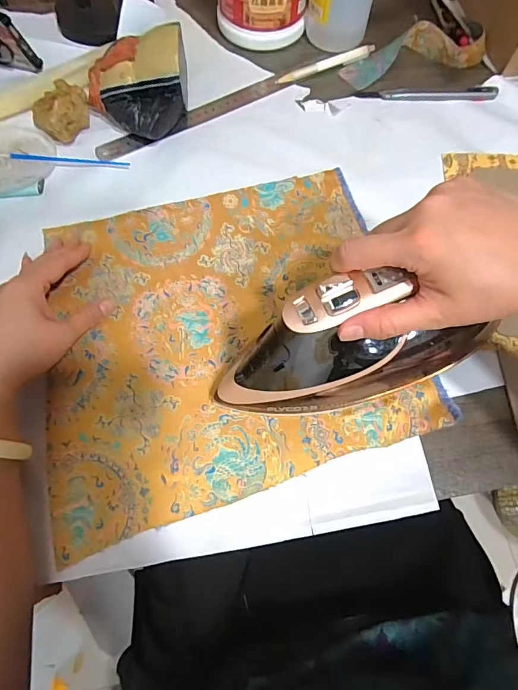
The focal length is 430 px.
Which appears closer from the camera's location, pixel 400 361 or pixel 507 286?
pixel 507 286

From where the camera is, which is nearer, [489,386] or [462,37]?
[489,386]

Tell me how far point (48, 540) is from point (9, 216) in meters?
0.319

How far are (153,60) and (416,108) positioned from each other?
0.306 m

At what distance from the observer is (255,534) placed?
1.119 feet

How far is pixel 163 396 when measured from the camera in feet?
1.259

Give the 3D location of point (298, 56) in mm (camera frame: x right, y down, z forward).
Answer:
(53, -386, 576)

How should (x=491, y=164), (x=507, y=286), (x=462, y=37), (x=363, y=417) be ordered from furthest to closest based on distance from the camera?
(x=462, y=37) > (x=491, y=164) > (x=363, y=417) > (x=507, y=286)

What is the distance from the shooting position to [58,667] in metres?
0.857

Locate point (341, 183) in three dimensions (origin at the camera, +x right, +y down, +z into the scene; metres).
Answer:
(0.091, -0.177, 0.472)

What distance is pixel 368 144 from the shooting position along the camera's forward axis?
1.638ft

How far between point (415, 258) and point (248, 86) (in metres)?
0.400

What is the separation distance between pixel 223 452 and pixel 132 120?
1.219 ft

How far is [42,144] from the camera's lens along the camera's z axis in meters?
0.486

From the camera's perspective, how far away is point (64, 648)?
2.849 ft

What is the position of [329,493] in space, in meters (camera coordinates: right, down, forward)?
(0.058, 0.121, 0.353)

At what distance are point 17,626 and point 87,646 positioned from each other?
29.30 inches

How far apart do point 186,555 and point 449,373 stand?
0.273 meters

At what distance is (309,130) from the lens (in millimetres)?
503

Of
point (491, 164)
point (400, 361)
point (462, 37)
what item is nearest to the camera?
point (400, 361)

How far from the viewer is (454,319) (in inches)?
10.24

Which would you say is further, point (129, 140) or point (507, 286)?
point (129, 140)

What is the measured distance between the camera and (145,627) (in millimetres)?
436
